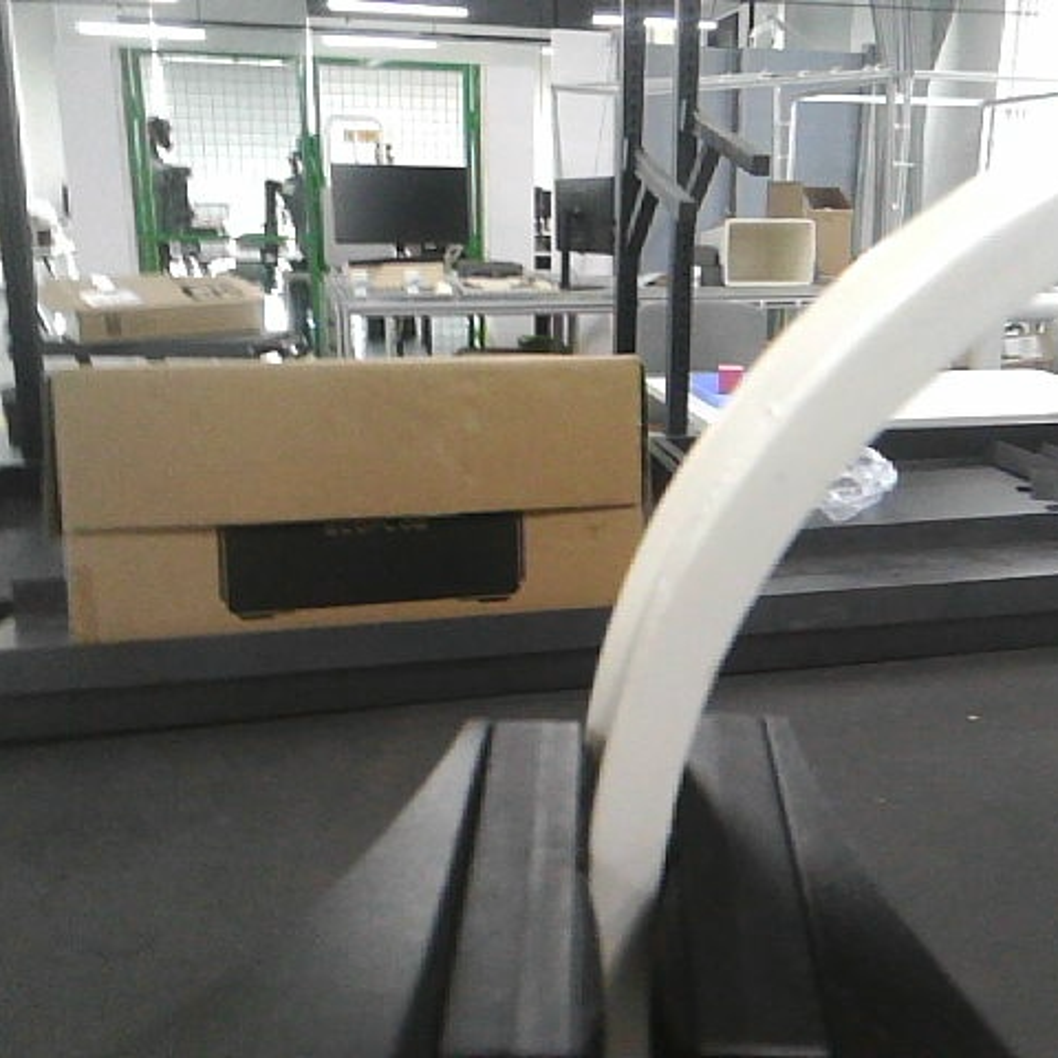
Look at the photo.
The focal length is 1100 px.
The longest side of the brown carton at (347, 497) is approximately 46 centimetres.
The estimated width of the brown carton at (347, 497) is 22 centimetres.
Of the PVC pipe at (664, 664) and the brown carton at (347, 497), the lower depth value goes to the PVC pipe.
